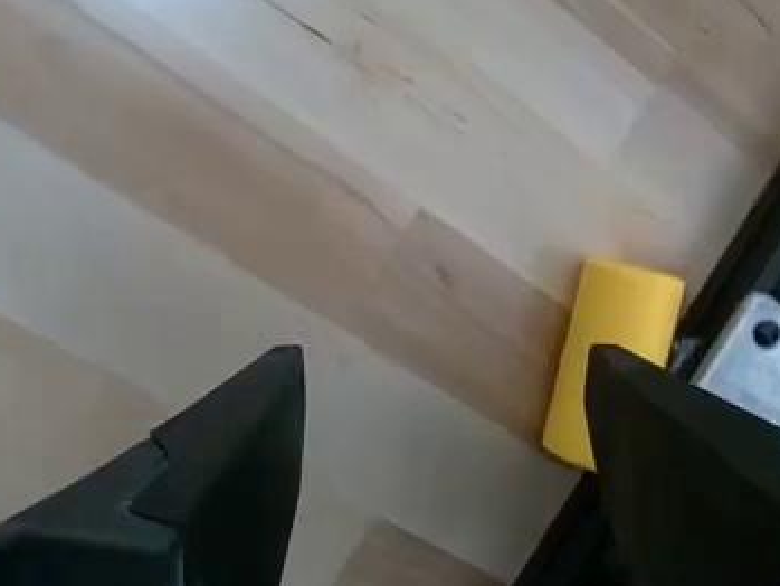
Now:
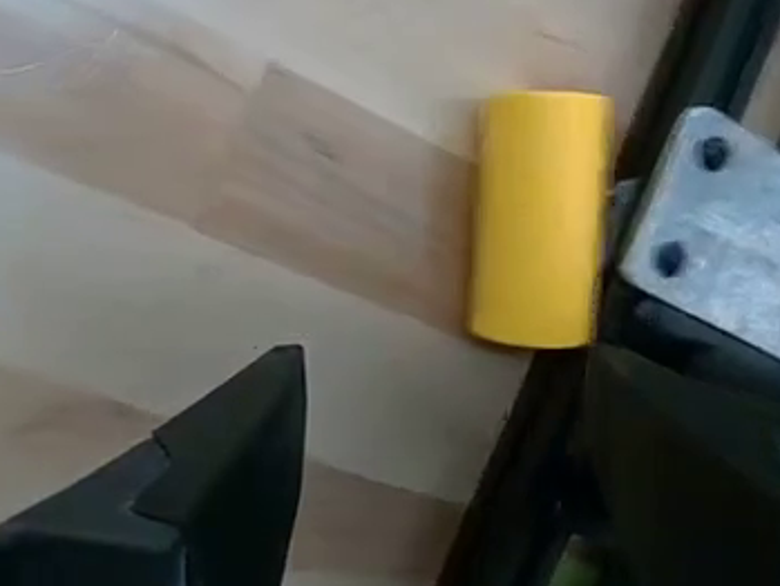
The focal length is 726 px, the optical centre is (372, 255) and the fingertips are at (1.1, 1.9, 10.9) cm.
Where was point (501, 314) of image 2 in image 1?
[566, 434]
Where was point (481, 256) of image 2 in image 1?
[560, 384]
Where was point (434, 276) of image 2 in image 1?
[520, 394]
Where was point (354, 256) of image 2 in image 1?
[458, 366]
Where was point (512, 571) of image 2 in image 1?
out of view
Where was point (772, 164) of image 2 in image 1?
out of view
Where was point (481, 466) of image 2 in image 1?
[528, 553]
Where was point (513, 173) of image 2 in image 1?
[597, 324]
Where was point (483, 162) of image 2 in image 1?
[575, 310]
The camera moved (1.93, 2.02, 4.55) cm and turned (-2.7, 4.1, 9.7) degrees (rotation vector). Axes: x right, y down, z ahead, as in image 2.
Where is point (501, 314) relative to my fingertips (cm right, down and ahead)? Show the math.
In image 1: (566, 434)
Lens distortion: small
Without the rotation = (566, 434) rotated by (2.7, -4.1, -9.7) degrees = (534, 366)
Disparity in y = 366 - 314 = 52 px
Pixels from centre = 366 - 255 = 111 px
Depth = (focal length * move down - pixels from centre * move ahead) / disparity = (726 * 2.02 - 111 * 4.55) / 52 = (1466.52 - 505.05) / 52 = 961.47 / 52 = 18.5 cm
Right of the camera = (x - centre x) * depth / focal length = (501 - 372) * 18.5 / 726 = 3.3 cm
Down from the camera = (y - centre y) * depth / focal length = (314 - 255) * 18.5 / 726 = 1.5 cm
From the fingertips = (right, down, depth) - fingertips = (3.3, 1.5, 18.5) - (1.1, 1.9, 10.9) = (2.2, -0.4, 7.6) cm
Would closing now pinch that exact spot? no
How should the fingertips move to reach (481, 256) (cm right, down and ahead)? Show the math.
In image 1: (560, 384)
Lens distortion: small
Without the rotation = (560, 384) rotated by (2.7, -4.1, -9.7) degrees = (520, 319)
Disparity in y = 319 - 256 = 63 px
Pixels from centre = 319 - 255 = 64 px
Depth = (focal length * move down - pixels from centre * move ahead) / disparity = (726 * 2.02 - 64 * 4.55) / 63 = (1466.52 - 291.2) / 63 = 1175.32 / 63 = 18.7 cm
Right of the camera = (x - centre x) * depth / focal length = (481 - 372) * 18.7 / 726 = 2.8 cm
Down from the camera = (y - centre y) * depth / focal length = (256 - 255) * 18.7 / 726 = 0.0 cm
From the fingertips = (right, down, depth) - fingertips = (2.8, 0.0, 18.7) - (1.1, 1.9, 10.9) = (1.7, -1.9, 7.8) cm
Would closing now pinch that exact spot? no
